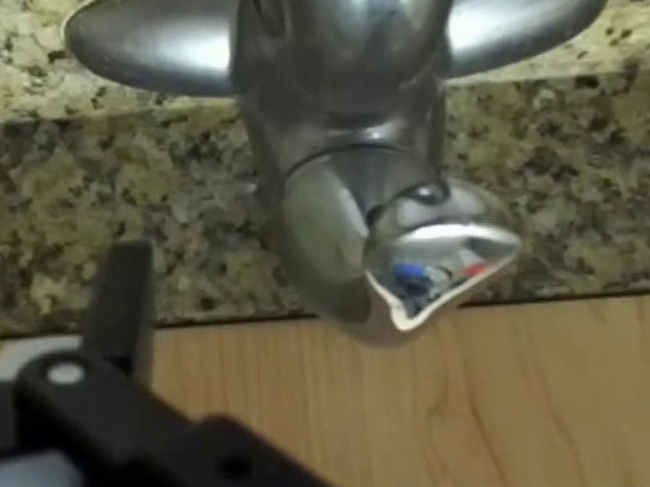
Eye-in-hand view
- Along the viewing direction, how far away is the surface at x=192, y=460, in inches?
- 3.6 in.
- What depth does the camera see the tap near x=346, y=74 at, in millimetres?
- 193 mm.
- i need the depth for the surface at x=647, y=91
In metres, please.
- 0.326 m.
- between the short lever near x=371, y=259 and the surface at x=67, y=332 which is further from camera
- The surface at x=67, y=332.
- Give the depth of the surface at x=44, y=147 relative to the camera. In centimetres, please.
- 32.7 cm.
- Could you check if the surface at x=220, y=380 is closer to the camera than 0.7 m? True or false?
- True.
